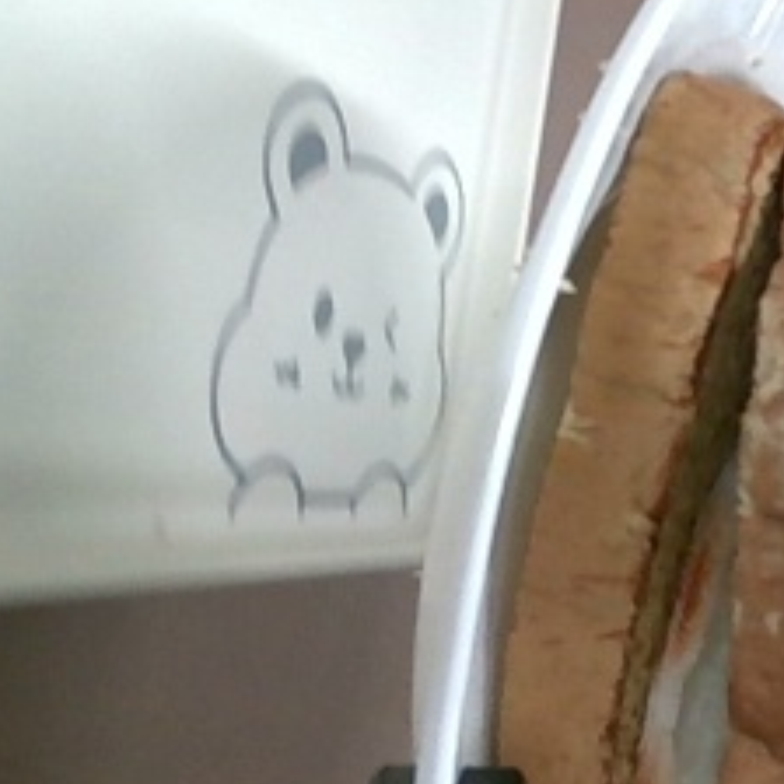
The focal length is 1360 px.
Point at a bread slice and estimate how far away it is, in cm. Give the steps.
Location: (666, 334)
Endpoints: (546, 470), (700, 503)
Apparent size = sqrt((700 - 546)^2 + (503 - 470)^2) = 157 px
Actual size ≈ 1.9 cm
Depth = focal length * actual size / apparent size = 1360 * 1.9 / 157 = 16.5 cm
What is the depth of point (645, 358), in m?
0.158
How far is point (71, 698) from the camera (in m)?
0.263
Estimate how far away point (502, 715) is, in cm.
16.0
